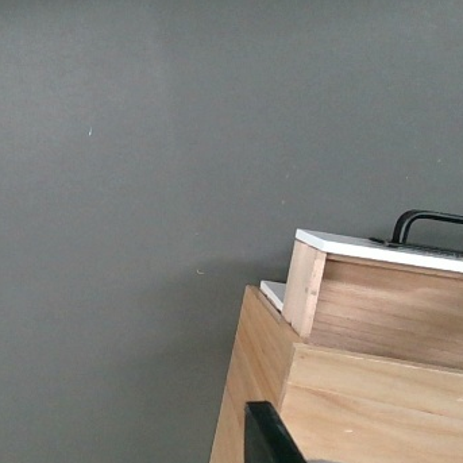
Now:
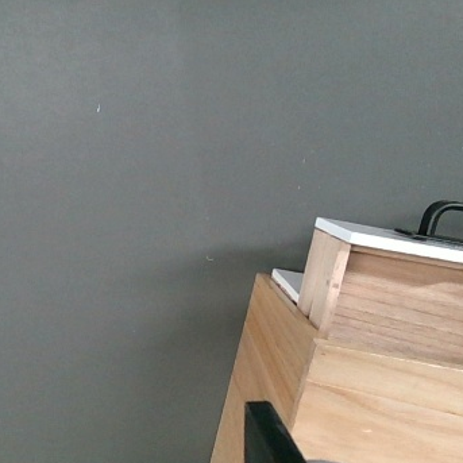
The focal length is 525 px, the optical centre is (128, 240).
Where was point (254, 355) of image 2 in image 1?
[244, 364]
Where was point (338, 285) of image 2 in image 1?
[315, 292]
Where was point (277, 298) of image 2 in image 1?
[263, 308]
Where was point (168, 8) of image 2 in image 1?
[153, 37]
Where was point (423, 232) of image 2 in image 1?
[395, 240]
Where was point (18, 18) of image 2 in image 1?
[13, 49]
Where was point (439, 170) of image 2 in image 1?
[417, 183]
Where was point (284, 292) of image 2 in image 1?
[270, 301]
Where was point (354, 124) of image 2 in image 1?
[333, 141]
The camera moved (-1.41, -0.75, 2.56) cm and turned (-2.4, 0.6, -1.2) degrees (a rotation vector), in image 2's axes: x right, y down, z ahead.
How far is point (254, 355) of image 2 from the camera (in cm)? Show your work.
In image 1: (244, 364)
Lens distortion: small
Without the rotation = (244, 364) rotated by (2.4, -0.6, 1.2) degrees = (235, 343)
Shift in x = 235 - 254 = -19 px
Pixels from centre = 235 - 128 = 107 px
Depth = (focal length * move right - pixels from centre * move ahead) / shift = (525 * (-1.41) - 107 * 2.56) / (-19) = (-740.25 - 273.92) / (-19) = -1014.17 / (-19) = 53.4 cm
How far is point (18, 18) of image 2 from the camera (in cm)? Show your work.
In image 1: (13, 49)
Lens distortion: small
Without the rotation = (13, 49) rotated by (2.4, -0.6, 1.2) degrees = (10, 21)
Shift in x = 10 - 18 = -8 px, too small to triangulate
Estimated depth ≈ 53.9 cm
